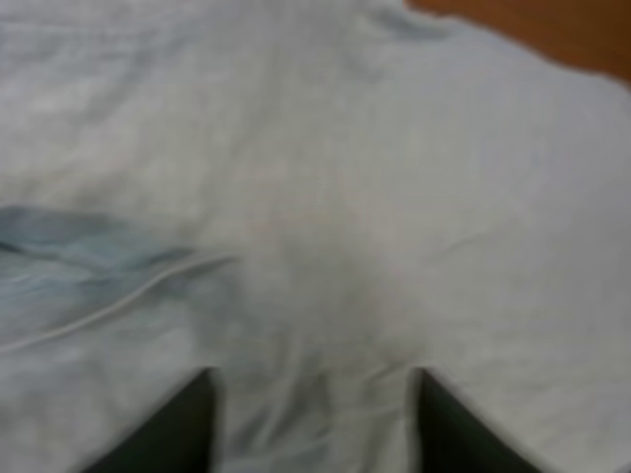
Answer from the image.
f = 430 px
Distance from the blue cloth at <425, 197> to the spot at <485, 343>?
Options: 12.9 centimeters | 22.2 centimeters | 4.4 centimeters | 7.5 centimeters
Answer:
7.5 centimeters
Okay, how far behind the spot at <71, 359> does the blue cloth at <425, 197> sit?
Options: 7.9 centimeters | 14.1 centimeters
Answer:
7.9 centimeters
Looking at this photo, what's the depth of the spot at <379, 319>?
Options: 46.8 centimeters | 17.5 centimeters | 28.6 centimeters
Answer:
17.5 centimeters
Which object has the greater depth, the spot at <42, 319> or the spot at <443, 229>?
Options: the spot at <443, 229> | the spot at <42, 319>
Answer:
the spot at <443, 229>
